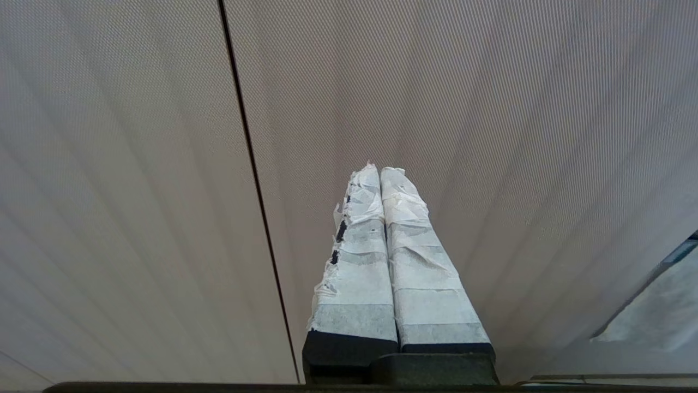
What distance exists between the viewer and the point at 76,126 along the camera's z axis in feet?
0.804

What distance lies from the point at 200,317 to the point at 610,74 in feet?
1.590

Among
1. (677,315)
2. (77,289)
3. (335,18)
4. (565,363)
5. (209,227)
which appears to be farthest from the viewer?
(565,363)

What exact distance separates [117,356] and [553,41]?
672mm

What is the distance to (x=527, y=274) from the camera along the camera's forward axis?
1.310 feet

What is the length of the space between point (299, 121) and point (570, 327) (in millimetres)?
497

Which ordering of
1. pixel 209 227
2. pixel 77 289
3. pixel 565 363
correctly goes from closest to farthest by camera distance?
1. pixel 209 227
2. pixel 77 289
3. pixel 565 363

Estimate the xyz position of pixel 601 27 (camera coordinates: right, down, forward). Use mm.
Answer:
(150, -103, 210)

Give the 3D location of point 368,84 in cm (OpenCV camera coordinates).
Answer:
(1.2, -7.5, 23.1)

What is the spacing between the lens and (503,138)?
26.5 centimetres

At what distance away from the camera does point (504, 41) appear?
215 mm

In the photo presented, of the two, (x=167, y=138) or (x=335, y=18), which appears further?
(x=167, y=138)

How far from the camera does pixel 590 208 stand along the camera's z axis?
0.324m

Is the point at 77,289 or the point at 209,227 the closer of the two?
the point at 209,227

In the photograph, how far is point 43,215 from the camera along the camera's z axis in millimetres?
307

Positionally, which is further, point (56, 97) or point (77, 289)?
point (77, 289)

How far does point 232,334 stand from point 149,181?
0.293 m

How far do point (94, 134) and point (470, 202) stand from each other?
29.9cm

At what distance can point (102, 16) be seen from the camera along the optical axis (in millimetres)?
198

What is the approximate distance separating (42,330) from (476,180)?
1.871ft

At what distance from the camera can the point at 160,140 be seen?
0.838 ft

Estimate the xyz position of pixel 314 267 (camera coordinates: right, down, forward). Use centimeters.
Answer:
(-3.7, 7.1, 37.8)

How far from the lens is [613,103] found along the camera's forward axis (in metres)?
0.247
